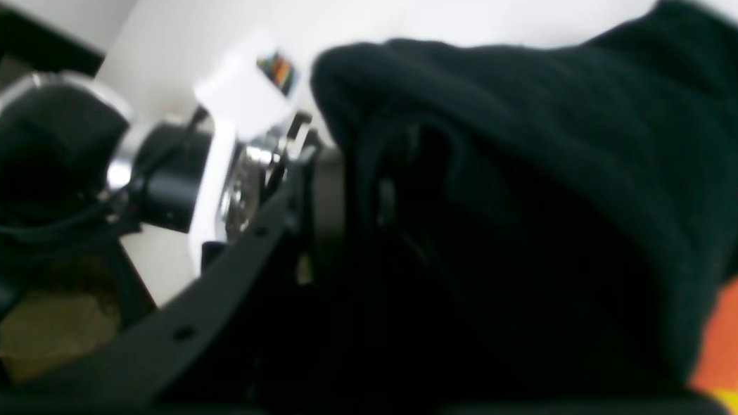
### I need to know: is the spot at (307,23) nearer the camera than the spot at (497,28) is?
No.

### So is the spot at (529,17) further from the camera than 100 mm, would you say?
Yes.

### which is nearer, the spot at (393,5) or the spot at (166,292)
spot at (393,5)

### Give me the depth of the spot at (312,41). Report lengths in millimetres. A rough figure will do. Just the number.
335

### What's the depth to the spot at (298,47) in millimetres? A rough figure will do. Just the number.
344

